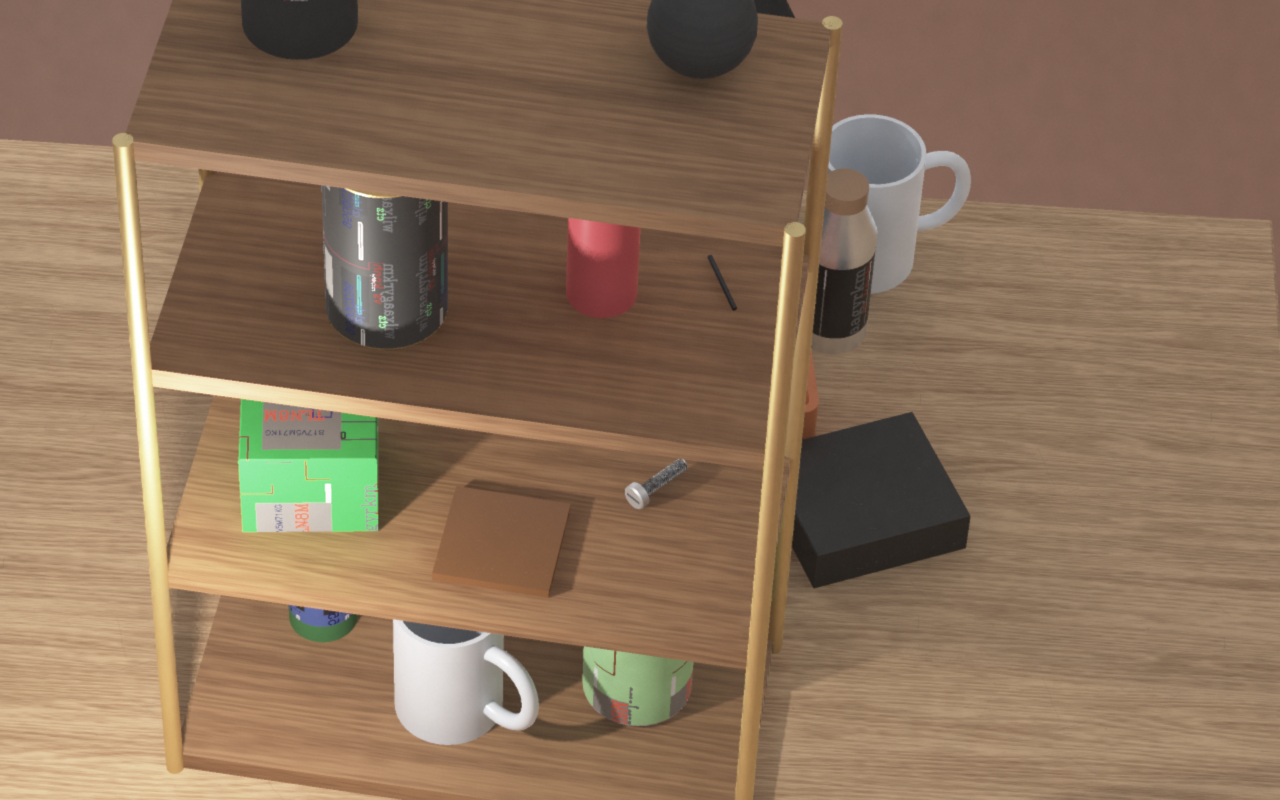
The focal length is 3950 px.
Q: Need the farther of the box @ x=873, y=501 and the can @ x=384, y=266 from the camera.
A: the box
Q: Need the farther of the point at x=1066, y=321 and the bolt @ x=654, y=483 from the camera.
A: the point at x=1066, y=321
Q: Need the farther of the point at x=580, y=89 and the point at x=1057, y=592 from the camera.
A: the point at x=1057, y=592
